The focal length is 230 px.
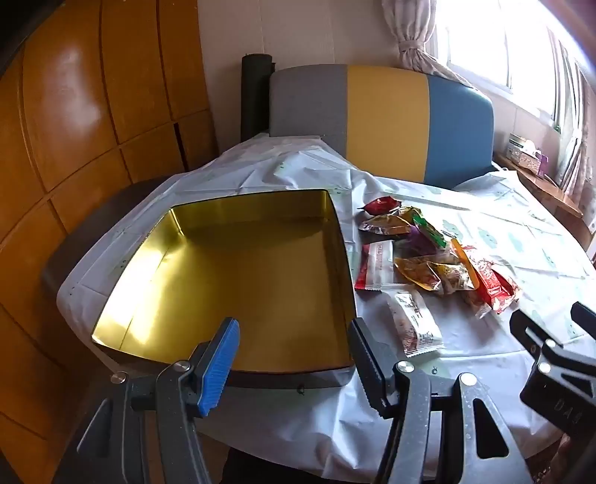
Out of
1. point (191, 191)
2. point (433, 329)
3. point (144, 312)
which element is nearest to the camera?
point (433, 329)

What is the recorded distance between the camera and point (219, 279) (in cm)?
28.6

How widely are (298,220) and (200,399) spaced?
32.2 centimetres

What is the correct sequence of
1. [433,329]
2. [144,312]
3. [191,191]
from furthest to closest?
[191,191] > [144,312] > [433,329]

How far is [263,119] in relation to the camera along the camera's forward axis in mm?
1008

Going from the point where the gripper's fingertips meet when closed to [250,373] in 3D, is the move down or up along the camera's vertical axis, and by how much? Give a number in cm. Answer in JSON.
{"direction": "down", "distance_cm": 4.5}

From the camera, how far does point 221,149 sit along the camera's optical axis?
1373mm

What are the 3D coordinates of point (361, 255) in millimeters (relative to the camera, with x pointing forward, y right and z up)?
(297, 92, 6)

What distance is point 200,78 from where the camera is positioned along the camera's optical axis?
3.242 ft

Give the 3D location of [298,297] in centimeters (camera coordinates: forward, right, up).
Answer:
(25.5, 0.6, -4.2)

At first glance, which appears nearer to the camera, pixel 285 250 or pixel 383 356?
pixel 383 356

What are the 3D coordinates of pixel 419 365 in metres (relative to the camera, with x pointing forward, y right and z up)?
(0.177, 0.120, -0.100)

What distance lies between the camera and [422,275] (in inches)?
9.29

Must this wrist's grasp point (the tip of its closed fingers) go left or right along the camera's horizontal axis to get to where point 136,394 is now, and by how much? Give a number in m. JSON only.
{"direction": "left", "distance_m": 0.057}

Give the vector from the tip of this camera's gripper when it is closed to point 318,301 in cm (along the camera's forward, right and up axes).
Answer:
(11.7, 2.8, -1.1)

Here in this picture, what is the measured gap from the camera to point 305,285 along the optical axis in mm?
266

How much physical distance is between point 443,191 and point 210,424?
59.8 cm

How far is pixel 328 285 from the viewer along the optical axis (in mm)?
262

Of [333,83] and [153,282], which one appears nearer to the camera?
[153,282]

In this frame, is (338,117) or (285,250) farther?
(338,117)

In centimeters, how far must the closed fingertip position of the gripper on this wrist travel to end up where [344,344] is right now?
10.3

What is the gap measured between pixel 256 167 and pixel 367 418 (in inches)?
21.94

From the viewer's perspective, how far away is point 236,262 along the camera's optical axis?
305 millimetres

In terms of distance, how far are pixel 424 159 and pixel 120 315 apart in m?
1.121

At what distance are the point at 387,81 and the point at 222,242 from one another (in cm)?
96.7

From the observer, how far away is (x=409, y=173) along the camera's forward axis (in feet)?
2.872

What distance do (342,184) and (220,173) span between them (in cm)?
32.9
